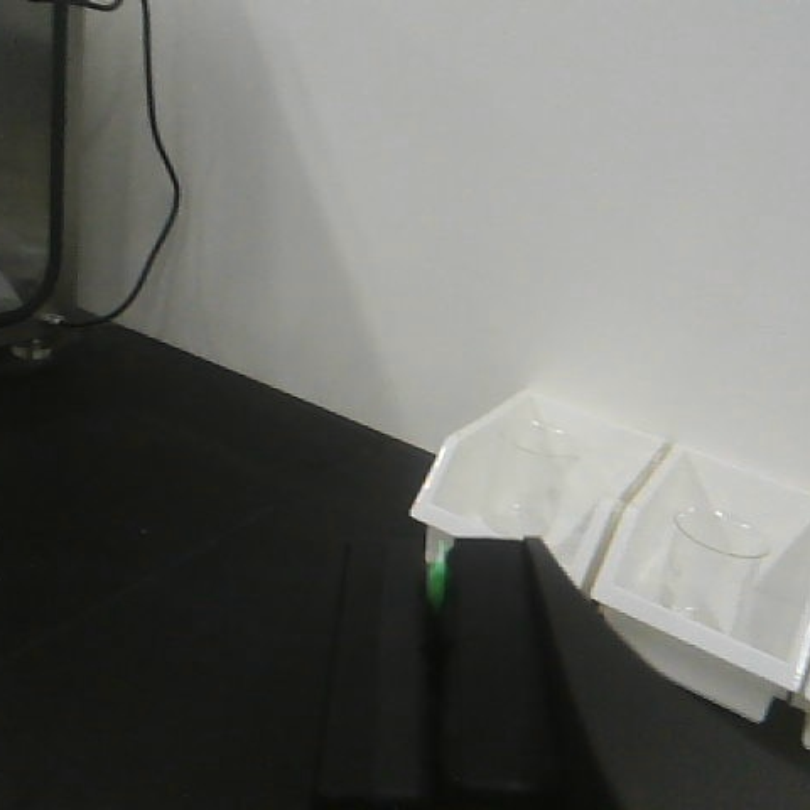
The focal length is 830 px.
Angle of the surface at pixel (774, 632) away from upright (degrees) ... 14
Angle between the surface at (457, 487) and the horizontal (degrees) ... 83
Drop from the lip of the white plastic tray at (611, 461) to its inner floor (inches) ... 4.0
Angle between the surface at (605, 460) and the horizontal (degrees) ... 65
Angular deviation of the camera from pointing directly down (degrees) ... 68
